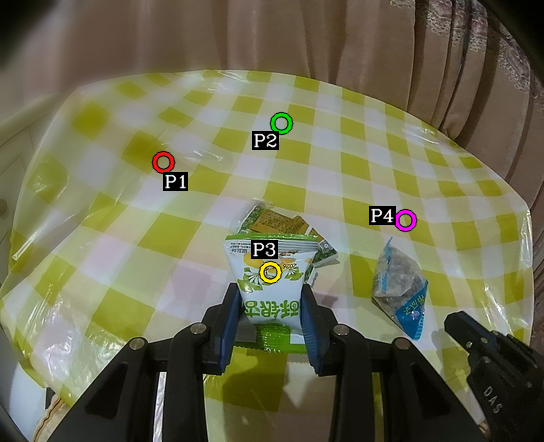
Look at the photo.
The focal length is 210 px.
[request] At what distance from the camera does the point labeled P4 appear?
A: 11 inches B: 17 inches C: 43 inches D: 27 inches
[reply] A
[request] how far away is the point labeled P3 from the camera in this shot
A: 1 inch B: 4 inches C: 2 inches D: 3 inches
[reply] B
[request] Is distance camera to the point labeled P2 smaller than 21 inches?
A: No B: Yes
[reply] B
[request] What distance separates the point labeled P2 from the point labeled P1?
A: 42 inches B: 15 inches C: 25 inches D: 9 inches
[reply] D
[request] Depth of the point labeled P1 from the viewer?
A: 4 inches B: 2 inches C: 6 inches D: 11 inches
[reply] D
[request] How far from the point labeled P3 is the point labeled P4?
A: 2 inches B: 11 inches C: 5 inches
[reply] B
